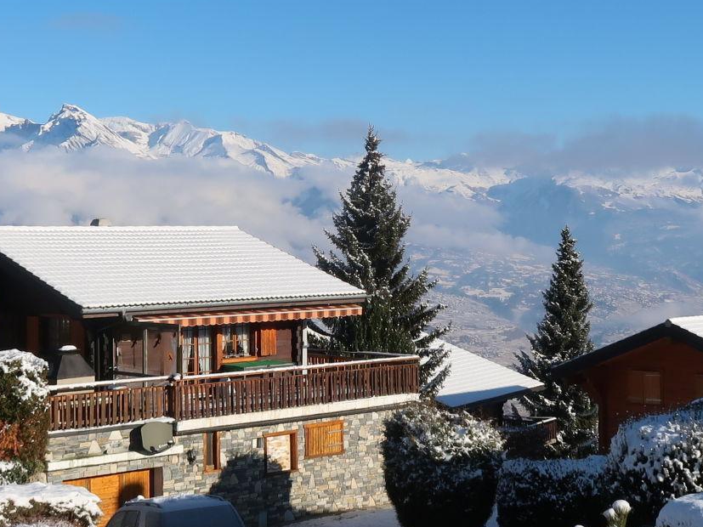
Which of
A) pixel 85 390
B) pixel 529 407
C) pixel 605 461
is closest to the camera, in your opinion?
pixel 605 461

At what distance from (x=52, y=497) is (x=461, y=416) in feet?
30.4

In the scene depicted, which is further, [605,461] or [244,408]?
[244,408]

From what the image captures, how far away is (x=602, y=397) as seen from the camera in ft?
102

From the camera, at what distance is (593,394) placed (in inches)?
1242

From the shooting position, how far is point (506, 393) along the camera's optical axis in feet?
158

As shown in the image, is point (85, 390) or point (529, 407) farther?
point (529, 407)

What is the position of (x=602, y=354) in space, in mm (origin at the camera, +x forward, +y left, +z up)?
(29118, -6294, -2265)

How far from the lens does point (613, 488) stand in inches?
672

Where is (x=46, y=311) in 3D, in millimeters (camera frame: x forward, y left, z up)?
(29031, 7519, -1169)

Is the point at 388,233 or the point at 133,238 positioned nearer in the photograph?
the point at 133,238

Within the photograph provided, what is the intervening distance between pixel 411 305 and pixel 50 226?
57.2 feet

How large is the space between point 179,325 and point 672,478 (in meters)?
15.4

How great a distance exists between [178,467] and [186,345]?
3.82 m

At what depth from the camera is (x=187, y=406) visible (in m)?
26.5

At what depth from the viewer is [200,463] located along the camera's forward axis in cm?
2671

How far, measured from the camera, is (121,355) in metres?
29.1

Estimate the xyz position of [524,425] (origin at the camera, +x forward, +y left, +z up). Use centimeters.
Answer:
(4323, -643, -598)

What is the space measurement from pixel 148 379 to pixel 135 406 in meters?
0.71

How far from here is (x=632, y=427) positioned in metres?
16.2

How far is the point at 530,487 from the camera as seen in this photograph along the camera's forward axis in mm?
19775

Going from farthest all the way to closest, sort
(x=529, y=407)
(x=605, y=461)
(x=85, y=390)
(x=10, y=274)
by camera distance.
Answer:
(x=529, y=407), (x=10, y=274), (x=85, y=390), (x=605, y=461)

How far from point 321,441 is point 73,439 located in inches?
259
